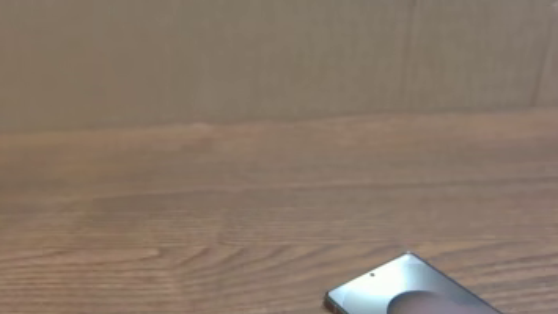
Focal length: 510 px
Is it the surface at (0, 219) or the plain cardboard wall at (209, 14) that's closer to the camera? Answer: the surface at (0, 219)
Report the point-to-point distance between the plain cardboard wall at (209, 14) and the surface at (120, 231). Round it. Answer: 11 in
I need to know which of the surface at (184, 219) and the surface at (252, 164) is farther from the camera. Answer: the surface at (252, 164)
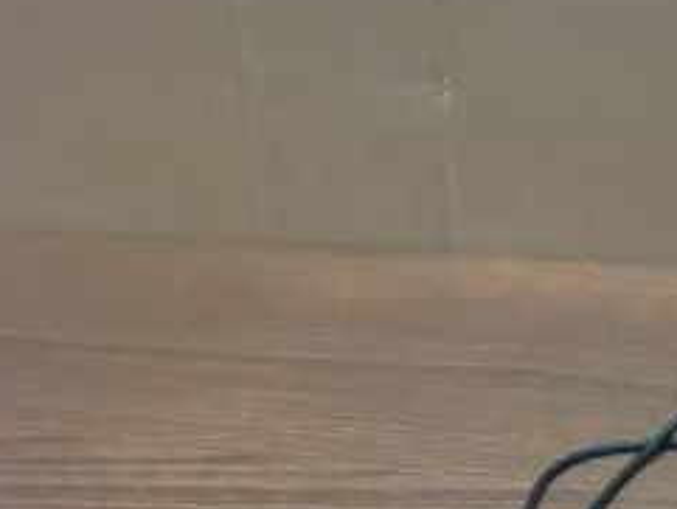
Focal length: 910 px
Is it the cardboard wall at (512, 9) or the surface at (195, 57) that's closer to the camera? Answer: the cardboard wall at (512, 9)
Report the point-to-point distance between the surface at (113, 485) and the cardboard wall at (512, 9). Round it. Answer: 14 in
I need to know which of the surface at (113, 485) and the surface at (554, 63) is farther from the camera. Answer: the surface at (554, 63)
